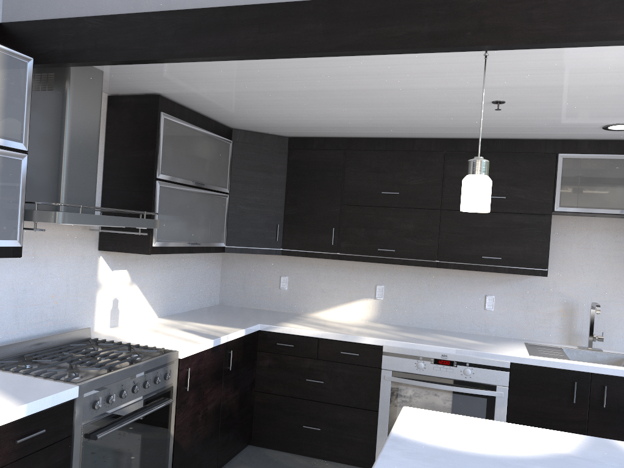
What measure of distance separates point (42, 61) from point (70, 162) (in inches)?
17.6

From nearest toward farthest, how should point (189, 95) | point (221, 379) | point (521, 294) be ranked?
point (189, 95)
point (221, 379)
point (521, 294)

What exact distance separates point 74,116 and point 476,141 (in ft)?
8.33

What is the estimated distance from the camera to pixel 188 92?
2.99m

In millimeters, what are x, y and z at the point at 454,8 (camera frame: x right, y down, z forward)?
(478, -782, 1806)

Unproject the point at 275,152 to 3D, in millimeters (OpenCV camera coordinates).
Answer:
(-275, -684, 4094)

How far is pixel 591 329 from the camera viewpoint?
3692 mm

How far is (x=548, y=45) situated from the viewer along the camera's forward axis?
1733 millimetres

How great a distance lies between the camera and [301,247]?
4.10 metres

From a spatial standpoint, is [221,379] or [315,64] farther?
[221,379]

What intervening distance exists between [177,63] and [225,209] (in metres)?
1.54

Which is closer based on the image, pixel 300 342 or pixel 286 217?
pixel 300 342

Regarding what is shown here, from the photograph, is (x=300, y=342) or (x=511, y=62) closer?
(x=511, y=62)

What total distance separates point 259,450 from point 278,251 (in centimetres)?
144

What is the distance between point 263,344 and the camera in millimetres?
3829

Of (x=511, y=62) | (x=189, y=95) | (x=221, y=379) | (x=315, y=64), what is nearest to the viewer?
(x=511, y=62)

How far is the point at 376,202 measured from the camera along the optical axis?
12.9ft

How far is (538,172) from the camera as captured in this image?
3.59 m

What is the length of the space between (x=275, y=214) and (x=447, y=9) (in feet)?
8.14

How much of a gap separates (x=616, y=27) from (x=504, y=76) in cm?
69

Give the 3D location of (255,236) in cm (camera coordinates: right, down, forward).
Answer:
(-43, -4, 405)

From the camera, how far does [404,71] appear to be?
237 cm

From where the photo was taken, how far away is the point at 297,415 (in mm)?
3746
